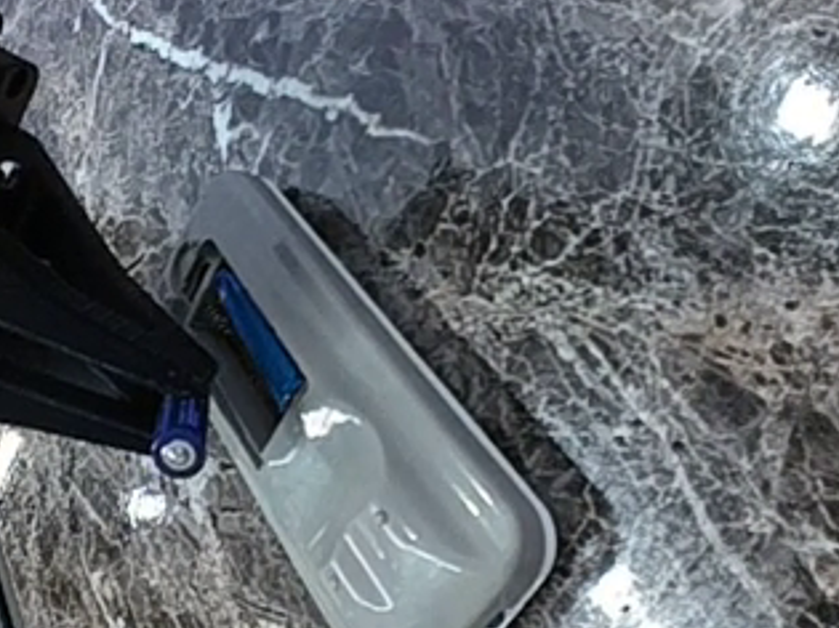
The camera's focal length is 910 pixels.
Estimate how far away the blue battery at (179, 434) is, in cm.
17.1
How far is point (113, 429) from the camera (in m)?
0.171
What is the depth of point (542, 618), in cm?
15.4
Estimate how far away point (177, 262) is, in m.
0.231
